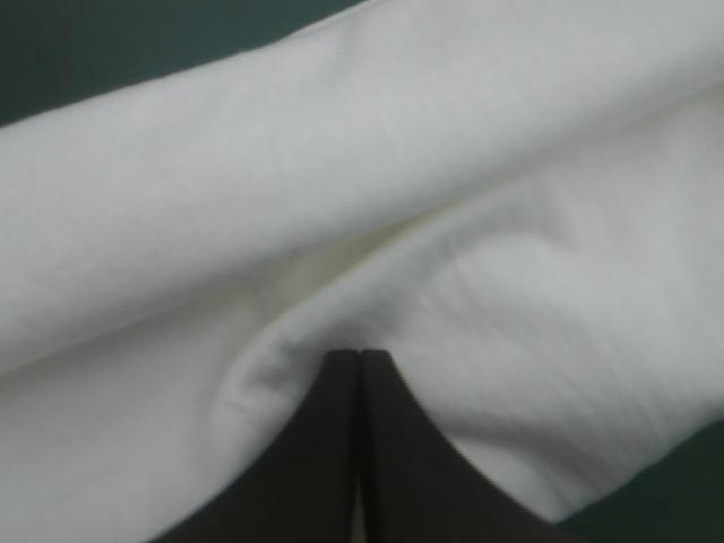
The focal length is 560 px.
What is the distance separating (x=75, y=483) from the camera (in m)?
0.118

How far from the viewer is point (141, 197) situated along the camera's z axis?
4.26 inches

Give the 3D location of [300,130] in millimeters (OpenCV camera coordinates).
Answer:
(-12, -23, 114)

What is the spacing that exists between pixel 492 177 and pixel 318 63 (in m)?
0.045

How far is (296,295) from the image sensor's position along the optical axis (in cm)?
12.6

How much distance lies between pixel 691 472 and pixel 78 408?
143 millimetres

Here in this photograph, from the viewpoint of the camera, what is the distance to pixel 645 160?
135mm

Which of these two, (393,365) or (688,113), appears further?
(688,113)

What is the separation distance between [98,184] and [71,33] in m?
0.043

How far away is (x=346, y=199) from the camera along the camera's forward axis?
113 millimetres

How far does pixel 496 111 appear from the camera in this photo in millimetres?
117

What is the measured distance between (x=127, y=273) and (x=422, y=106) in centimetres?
6.7

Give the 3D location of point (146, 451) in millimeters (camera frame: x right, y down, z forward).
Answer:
(-45, 44, 120)

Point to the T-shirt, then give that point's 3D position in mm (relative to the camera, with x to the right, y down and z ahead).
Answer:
[341,192], at (-3, -10, 112)

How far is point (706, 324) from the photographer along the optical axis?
0.129m

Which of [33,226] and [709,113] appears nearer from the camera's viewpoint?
[33,226]

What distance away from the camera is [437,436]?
0.274 ft
